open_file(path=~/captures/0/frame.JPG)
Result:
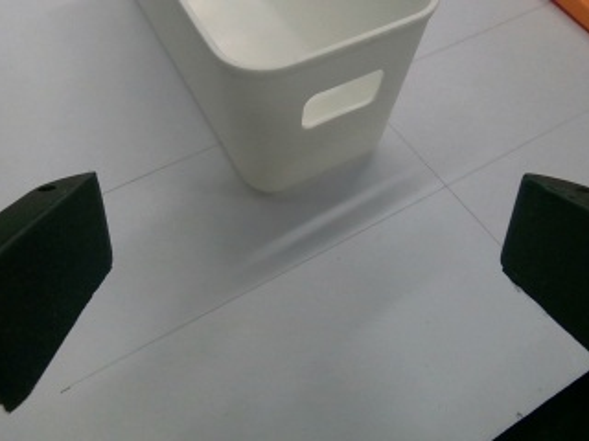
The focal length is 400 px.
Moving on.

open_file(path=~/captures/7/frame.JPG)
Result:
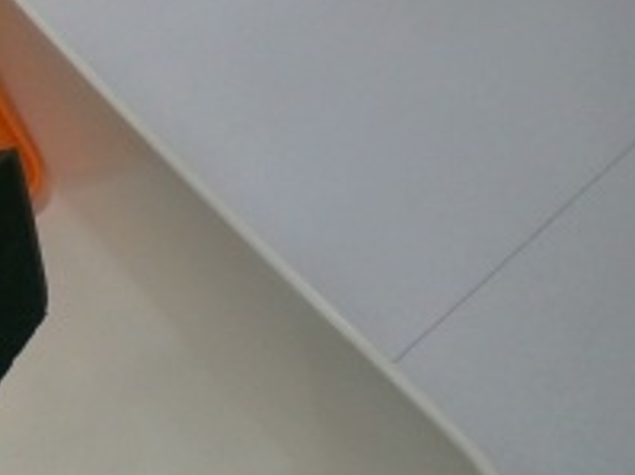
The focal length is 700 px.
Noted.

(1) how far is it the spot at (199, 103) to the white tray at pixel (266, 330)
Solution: 16.2 cm.
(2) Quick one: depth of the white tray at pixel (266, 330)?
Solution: 17.9 cm.
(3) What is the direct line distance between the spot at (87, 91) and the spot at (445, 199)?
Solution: 16.1 cm.
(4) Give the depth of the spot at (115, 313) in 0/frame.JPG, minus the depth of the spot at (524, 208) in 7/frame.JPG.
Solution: -10.7 cm.
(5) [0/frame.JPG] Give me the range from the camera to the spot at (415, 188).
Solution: 22.9 cm.
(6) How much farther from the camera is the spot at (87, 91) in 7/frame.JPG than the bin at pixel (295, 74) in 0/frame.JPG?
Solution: 4.0 cm.
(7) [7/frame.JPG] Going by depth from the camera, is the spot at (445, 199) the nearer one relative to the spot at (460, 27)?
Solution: Yes.
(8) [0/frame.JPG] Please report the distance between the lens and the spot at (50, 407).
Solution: 16.9 cm.
